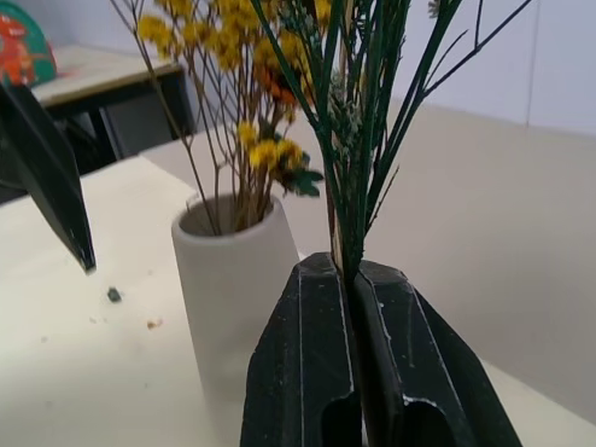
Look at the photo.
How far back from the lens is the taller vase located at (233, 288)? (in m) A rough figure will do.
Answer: Approx. 0.23 metres.
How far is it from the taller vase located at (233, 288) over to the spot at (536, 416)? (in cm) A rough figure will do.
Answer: Approx. 18 centimetres.
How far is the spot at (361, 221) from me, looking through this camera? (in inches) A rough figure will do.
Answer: Approx. 3 inches.
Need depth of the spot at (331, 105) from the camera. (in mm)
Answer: Approx. 88 millimetres.
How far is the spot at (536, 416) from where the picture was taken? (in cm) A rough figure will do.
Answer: Approx. 26 centimetres.
